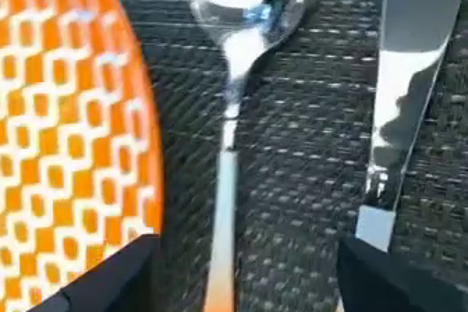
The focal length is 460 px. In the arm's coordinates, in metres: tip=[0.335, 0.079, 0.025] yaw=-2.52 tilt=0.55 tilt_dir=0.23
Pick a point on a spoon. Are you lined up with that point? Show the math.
Spoon: at (234, 10)
Going straight down, the gripper lands at: (296, 228)
Error right in the picture ≈ -0.016 m
Error up in the picture ≈ 0.062 m
Picture right, in the arm's axes = (cos(yaw), sin(yaw)) = (cos(-2.52), sin(-2.52)) = (-0.813, -0.582)
Picture up, in the arm's axes = (-sin(yaw), cos(yaw)) = (0.582, -0.813)
Move = error right * picture right + error up * picture up = -0.016 * (-0.813, -0.582) + 0.062 * (0.582, -0.813) = (0.049, -0.041) m
Target = tip + move = (0.335, 0.079) + (0.049, -0.041) = (0.384, 0.038) m
Length of the move = sqrt(0.049^2 + (-0.041)^2) = 0.064 m
Lined up (within 0.02 m)? 0.064 >= 0.02, so no
